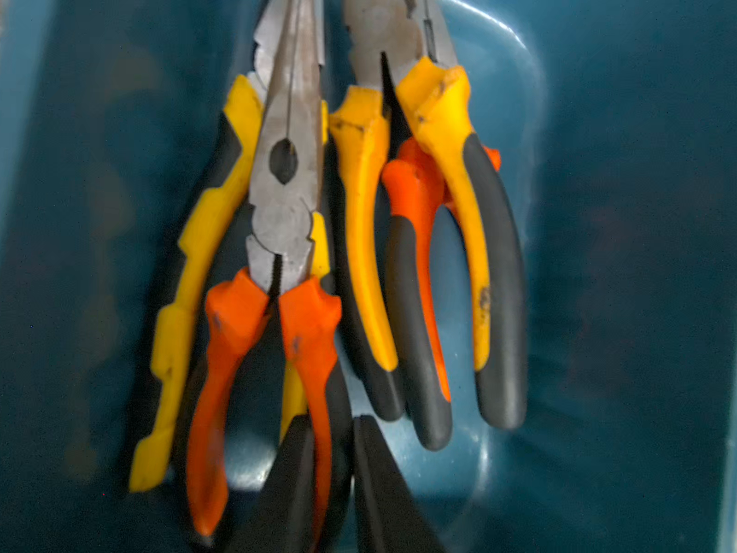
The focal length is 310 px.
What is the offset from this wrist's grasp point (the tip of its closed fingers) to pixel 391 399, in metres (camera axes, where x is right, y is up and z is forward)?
(0.018, 0.007, 0.011)

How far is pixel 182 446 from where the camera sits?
0.088m

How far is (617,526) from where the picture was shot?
0.341 feet

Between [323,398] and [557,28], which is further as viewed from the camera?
[557,28]

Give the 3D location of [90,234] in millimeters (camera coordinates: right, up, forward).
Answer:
(-56, 8, 56)

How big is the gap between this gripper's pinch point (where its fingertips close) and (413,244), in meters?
0.063

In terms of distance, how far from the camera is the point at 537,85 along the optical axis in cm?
14.1

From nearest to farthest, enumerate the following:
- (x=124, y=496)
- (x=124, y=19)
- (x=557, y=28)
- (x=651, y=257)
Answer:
(x=124, y=19) < (x=124, y=496) < (x=651, y=257) < (x=557, y=28)

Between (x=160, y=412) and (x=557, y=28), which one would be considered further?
(x=557, y=28)

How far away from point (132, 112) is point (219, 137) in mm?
32

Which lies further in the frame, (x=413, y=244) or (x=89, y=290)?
(x=413, y=244)

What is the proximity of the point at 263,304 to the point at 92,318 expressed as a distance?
0.037 m

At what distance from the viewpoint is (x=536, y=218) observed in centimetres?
13.9

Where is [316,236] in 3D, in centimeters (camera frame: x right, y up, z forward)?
(-1.4, 1.0, 8.0)

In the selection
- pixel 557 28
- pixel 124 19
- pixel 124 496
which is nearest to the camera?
pixel 124 19

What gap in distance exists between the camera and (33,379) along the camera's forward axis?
0.049 metres

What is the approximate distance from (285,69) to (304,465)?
0.087 meters

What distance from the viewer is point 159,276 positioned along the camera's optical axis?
0.087m

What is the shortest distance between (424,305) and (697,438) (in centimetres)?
7.5

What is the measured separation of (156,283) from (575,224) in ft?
0.488

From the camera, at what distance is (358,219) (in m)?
0.102

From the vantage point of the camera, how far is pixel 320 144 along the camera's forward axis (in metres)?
0.079

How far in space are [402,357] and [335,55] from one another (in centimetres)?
10.6

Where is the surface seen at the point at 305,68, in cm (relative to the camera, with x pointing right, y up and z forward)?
(-1.6, 4.9, 7.4)

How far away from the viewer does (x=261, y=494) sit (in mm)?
57

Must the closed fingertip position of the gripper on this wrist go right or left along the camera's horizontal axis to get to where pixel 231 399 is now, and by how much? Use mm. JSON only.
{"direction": "left", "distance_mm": 38}

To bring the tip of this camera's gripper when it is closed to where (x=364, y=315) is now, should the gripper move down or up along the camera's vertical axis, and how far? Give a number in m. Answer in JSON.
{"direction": "up", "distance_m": 0.034}
